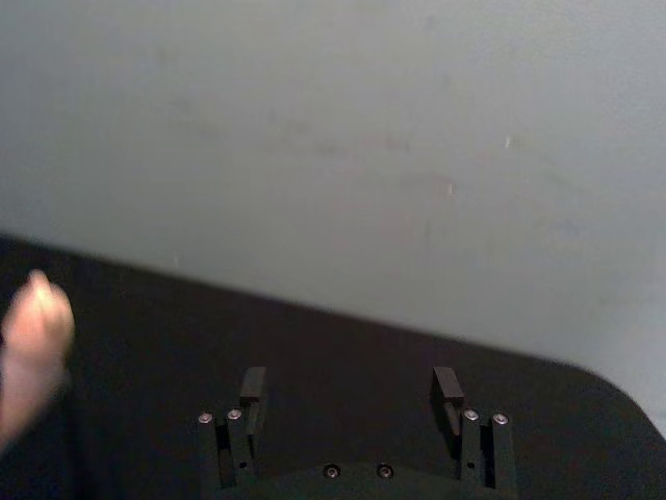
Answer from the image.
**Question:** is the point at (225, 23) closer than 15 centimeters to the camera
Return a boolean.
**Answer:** false

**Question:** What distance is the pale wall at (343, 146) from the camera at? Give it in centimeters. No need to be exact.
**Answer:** 37 centimeters

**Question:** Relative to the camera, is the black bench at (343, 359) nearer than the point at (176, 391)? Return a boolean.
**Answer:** false

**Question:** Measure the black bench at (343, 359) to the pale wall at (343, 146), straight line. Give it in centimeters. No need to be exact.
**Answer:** 19 centimeters

